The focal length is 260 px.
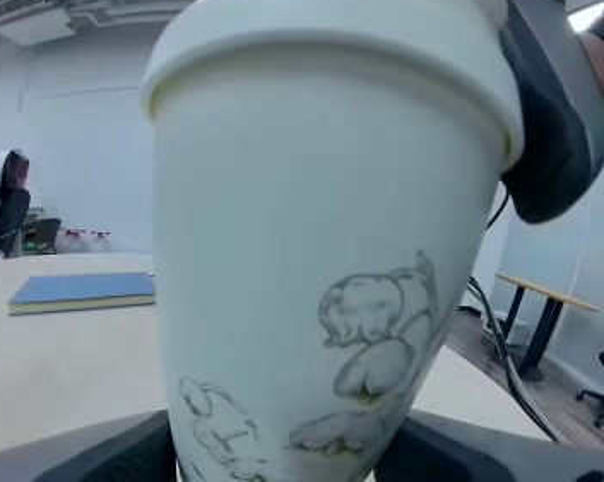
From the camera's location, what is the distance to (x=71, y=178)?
93.42 inches

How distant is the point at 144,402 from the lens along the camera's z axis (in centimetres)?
15.1

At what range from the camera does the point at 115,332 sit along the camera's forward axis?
9.31 inches

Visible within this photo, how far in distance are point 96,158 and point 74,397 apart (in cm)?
332.2

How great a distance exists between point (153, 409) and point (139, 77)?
11.554ft

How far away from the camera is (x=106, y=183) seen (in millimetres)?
2470

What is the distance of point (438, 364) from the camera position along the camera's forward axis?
0.295m

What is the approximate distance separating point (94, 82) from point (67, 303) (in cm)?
357.1

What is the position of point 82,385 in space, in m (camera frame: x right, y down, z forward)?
(-0.179, 0.112, 0.146)

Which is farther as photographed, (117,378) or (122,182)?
(122,182)

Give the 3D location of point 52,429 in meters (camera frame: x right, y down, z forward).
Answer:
(-0.166, 0.119, 0.096)

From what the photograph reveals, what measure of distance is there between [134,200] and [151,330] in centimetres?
288.1

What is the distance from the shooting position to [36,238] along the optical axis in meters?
1.862

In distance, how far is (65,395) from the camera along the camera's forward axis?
0.129m

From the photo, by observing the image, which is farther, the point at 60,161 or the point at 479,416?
the point at 60,161

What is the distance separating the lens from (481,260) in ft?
11.264

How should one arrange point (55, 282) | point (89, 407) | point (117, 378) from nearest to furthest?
point (89, 407) < point (117, 378) < point (55, 282)
